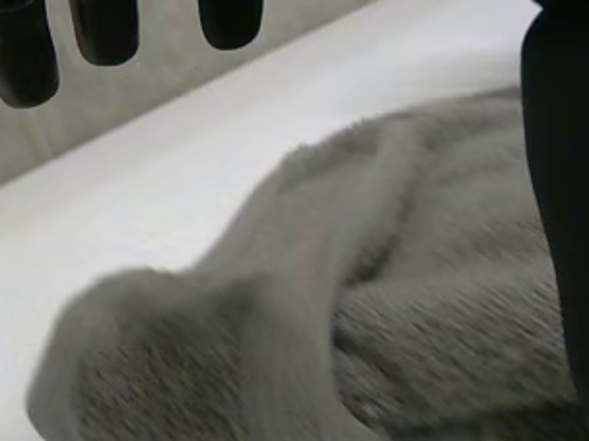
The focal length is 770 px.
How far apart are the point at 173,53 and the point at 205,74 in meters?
0.039

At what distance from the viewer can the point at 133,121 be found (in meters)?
0.731

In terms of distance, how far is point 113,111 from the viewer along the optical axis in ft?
2.365

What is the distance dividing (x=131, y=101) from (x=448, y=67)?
0.318m

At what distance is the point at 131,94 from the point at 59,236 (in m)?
0.289

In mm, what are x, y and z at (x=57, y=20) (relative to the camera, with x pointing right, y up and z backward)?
(-206, 172, -676)

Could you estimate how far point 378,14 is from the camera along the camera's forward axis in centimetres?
81.0

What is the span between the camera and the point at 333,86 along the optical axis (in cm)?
59.6

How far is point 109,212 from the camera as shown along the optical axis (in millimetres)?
484

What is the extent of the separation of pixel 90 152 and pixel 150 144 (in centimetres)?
8.2

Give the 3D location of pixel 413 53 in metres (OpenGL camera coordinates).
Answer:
(0.090, 0.127, -0.614)

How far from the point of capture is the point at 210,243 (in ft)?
1.243

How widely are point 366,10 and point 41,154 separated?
1.239ft

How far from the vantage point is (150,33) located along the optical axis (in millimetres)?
732

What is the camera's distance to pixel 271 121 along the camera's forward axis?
0.564 metres

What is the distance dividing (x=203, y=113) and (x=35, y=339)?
1.135ft

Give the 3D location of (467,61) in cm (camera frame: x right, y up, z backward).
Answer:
(11.7, 10.7, -54.5)

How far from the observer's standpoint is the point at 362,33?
0.745 metres
